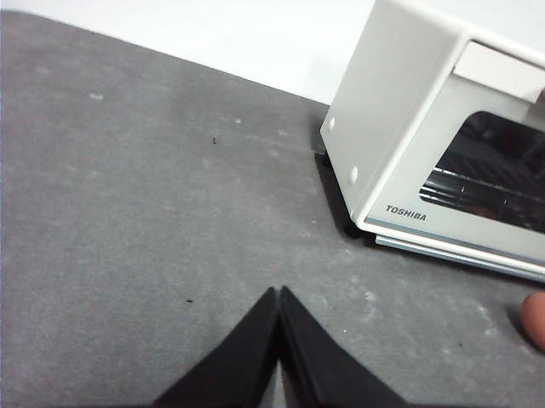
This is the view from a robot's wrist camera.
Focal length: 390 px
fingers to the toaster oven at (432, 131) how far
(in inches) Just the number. 9.3
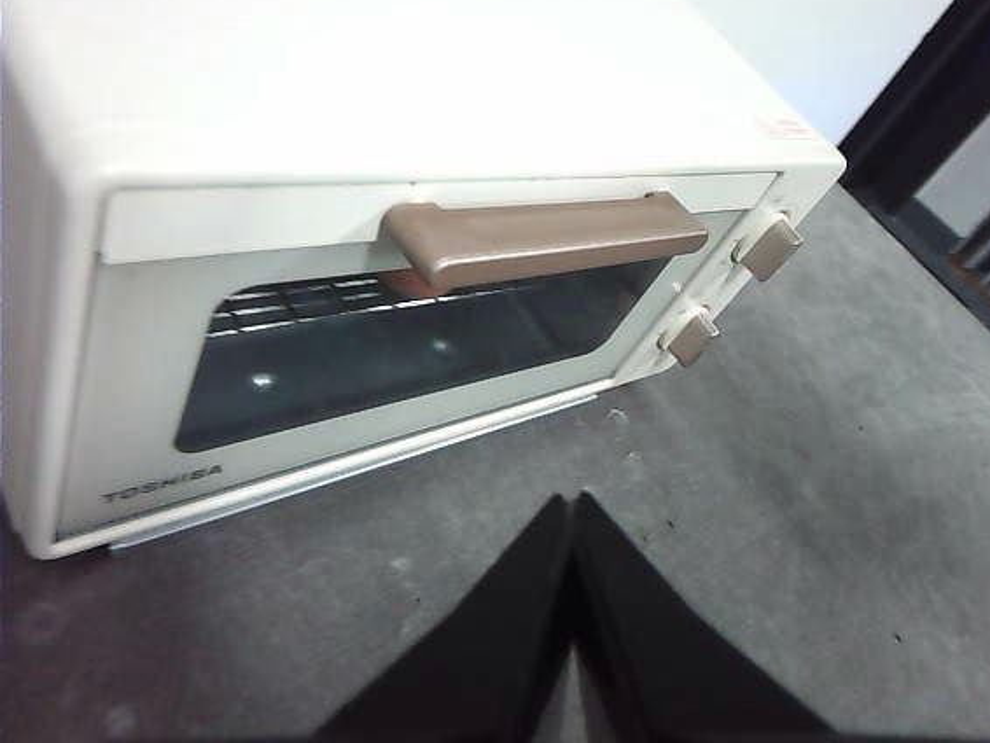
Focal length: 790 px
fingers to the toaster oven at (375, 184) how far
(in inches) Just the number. 5.3
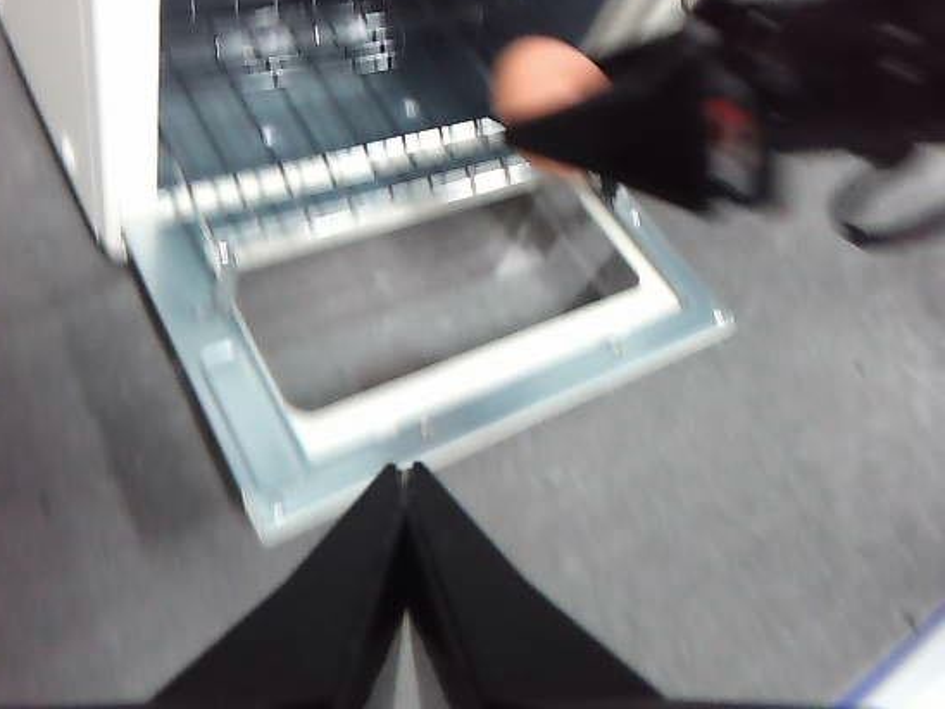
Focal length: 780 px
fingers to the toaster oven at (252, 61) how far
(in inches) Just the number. 16.8
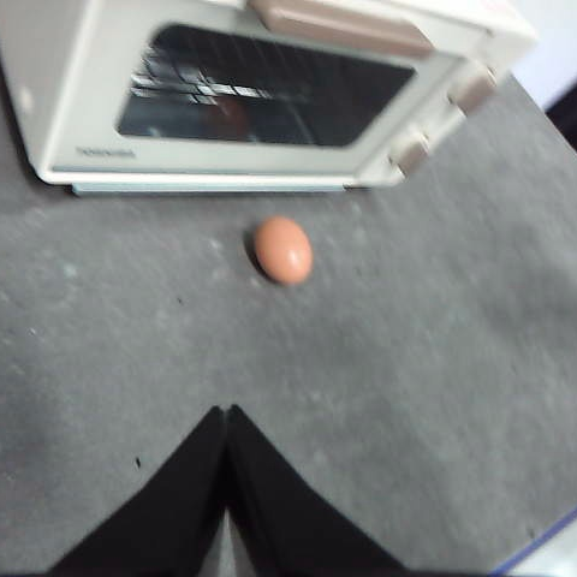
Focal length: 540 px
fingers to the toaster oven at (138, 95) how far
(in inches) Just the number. 10.5
